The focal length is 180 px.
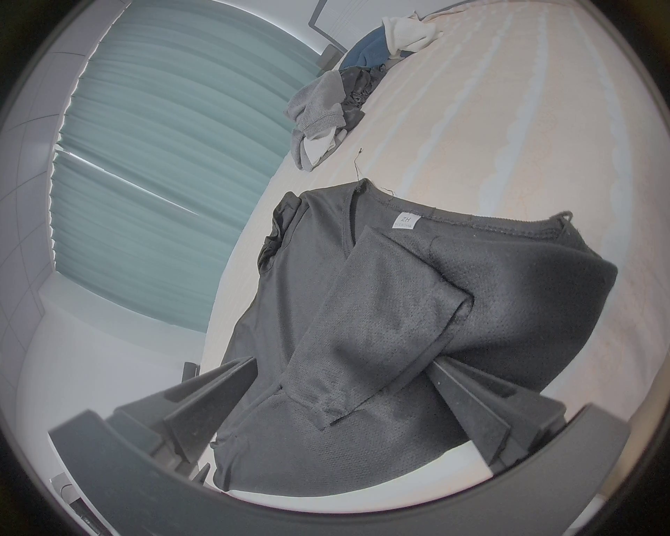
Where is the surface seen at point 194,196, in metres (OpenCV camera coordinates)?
(-1.187, -0.609, 1.233)

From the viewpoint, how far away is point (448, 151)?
0.118 metres

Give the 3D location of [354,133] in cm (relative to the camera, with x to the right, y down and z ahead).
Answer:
(3.7, -25.3, 29.0)

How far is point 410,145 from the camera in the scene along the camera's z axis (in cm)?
15.7

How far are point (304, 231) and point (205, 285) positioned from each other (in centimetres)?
205.1

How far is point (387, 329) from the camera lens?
0.355 ft

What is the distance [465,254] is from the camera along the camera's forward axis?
0.087 meters

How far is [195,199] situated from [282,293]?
5.342ft

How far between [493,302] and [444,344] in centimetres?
3.2

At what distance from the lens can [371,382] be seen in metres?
0.100

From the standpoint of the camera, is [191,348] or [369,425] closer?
[369,425]

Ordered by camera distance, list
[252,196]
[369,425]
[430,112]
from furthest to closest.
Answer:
[252,196] → [430,112] → [369,425]

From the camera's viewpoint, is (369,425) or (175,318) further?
(175,318)

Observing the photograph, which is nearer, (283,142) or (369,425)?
(369,425)

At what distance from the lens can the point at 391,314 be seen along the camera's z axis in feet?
0.366

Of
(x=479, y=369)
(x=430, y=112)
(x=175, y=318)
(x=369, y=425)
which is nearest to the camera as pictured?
(x=479, y=369)

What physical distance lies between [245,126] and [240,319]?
1.487 metres

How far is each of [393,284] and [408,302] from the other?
1.7 centimetres

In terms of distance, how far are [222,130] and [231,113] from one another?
5.90 inches

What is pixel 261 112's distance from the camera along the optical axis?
1.069 metres

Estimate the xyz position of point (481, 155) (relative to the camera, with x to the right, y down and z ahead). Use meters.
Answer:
(0.105, -0.081, 0.093)

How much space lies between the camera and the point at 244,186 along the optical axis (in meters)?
1.351

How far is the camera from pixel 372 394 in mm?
97
